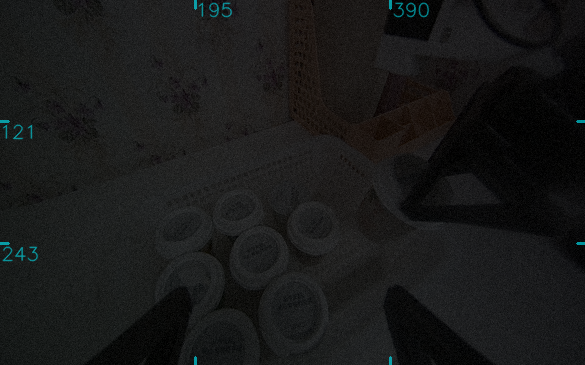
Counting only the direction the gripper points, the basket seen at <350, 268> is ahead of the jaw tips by 16 cm.
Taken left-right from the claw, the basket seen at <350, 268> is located 10 cm right.
